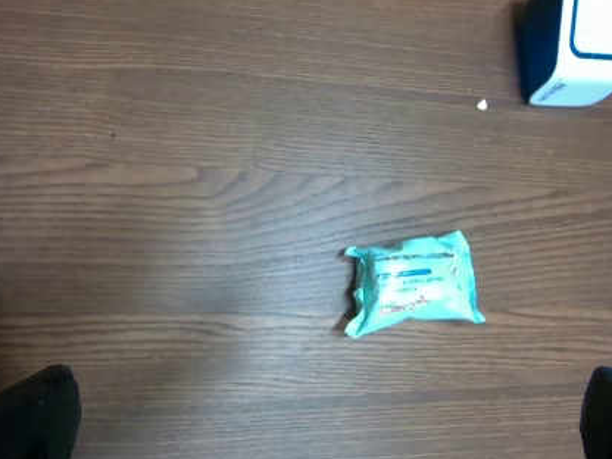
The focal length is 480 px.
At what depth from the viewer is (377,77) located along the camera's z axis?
0.458 meters

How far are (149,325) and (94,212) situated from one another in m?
0.101

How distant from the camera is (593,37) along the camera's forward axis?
429mm

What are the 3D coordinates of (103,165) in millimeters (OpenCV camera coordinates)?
(-166, -53, 397)

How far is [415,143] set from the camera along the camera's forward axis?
45.6 centimetres

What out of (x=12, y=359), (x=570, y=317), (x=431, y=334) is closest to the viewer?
(x=12, y=359)

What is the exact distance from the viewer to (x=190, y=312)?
395 millimetres

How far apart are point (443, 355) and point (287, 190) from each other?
0.206m

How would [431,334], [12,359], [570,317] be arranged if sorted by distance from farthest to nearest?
[570,317] > [431,334] > [12,359]

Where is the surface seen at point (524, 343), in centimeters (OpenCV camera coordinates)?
(21.0, 11.0, 45.1)

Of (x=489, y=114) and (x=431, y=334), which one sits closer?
(x=431, y=334)

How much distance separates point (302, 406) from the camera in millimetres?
403

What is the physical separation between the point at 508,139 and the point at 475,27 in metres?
0.123

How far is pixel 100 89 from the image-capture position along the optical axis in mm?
405

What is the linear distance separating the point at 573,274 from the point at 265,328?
0.314m

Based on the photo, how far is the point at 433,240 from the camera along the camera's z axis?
42.0cm

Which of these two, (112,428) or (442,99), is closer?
(112,428)

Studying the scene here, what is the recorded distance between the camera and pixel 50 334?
1.224 feet

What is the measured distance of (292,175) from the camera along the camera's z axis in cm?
42.8

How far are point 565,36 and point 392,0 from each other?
16.8cm

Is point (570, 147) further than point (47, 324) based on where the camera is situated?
Yes

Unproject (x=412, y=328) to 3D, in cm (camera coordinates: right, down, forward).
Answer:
(9.7, 9.0, 43.0)

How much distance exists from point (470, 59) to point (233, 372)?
0.381 metres
